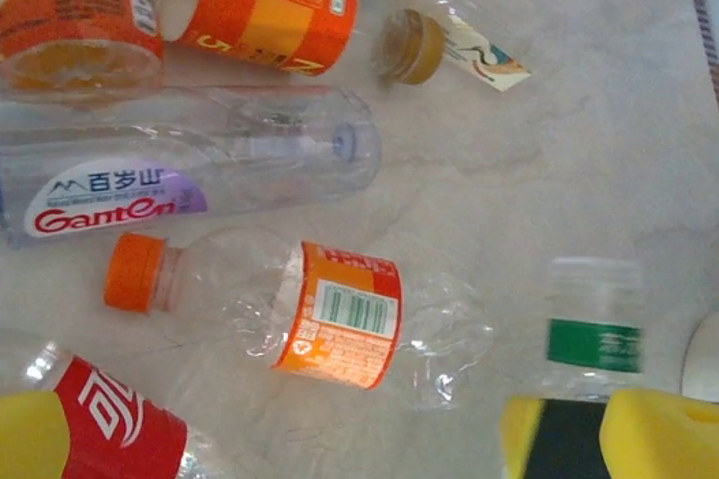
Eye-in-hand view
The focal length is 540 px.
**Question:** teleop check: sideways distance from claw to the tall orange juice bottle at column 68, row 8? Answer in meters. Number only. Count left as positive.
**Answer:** 0.088

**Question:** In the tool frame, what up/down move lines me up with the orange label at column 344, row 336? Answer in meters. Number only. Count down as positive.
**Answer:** 0.056

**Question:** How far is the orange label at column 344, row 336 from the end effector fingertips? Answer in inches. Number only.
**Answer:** 4.2

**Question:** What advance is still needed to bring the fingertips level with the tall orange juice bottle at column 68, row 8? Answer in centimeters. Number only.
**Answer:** 12.2

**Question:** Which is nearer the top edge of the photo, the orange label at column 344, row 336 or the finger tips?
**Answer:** the orange label at column 344, row 336

